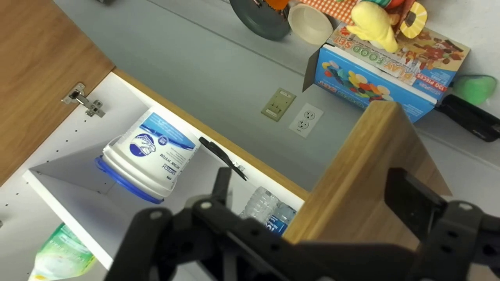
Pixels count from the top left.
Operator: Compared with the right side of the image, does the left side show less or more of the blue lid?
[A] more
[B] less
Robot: A
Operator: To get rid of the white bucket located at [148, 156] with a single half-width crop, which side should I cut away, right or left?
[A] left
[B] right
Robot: A
